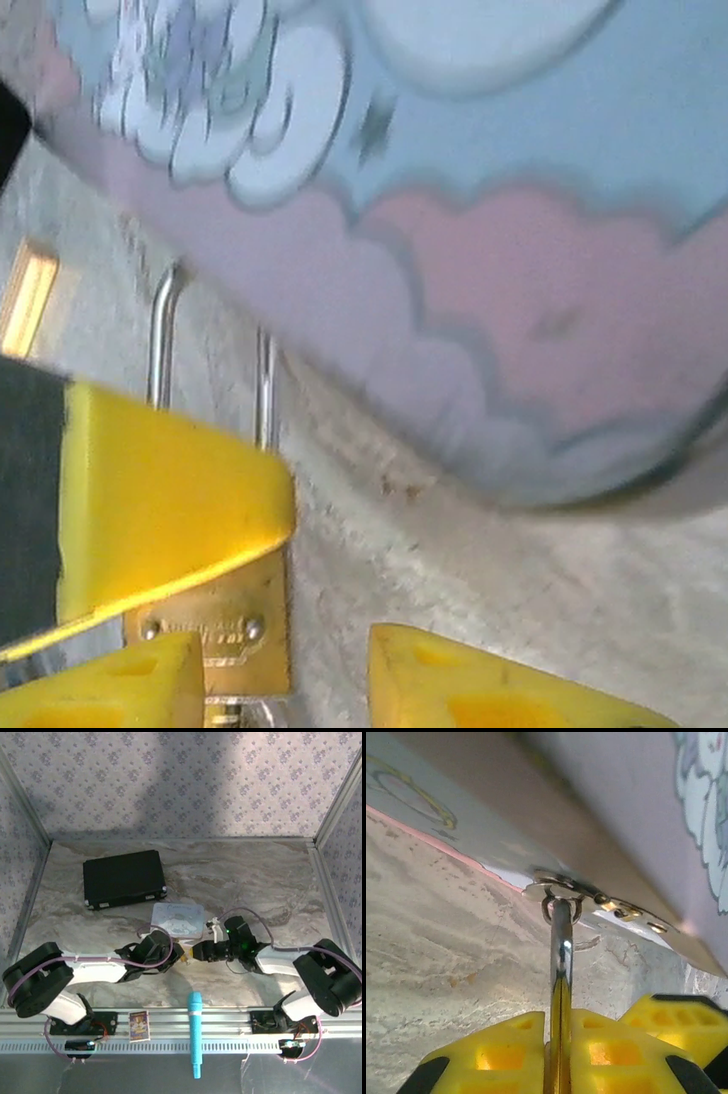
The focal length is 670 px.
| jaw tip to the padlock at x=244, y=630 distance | 0.016 metres |
